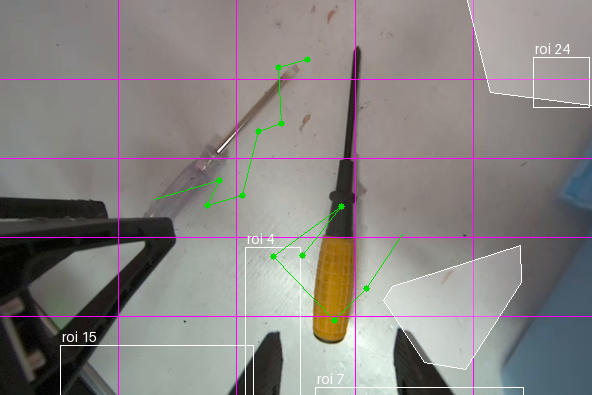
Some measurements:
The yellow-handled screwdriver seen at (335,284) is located 0.06 m from the end effector's fingertips.
